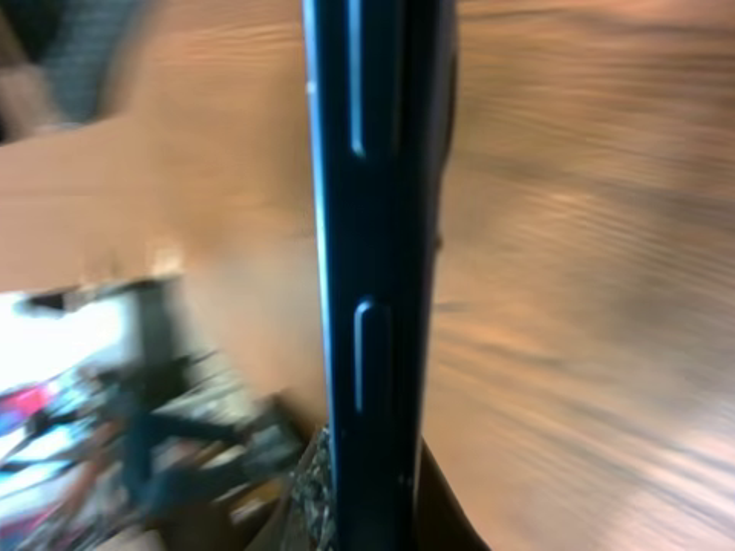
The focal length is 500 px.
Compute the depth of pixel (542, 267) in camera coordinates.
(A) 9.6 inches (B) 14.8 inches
A

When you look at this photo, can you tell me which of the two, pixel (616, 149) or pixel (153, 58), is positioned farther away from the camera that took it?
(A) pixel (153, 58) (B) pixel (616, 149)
A

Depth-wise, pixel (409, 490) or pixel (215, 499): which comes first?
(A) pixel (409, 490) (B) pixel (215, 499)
A

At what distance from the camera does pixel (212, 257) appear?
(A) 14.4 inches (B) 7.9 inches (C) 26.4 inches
C

